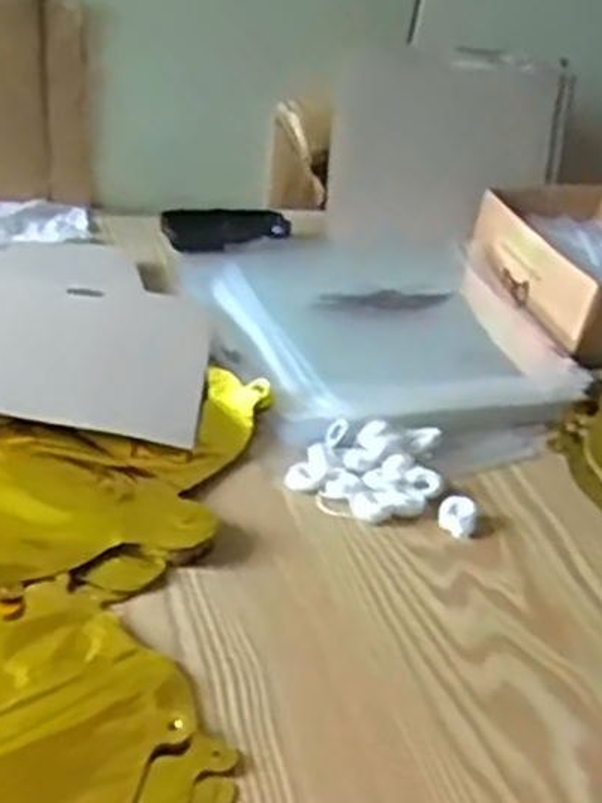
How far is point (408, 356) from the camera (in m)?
0.732
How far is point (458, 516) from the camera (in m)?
0.576
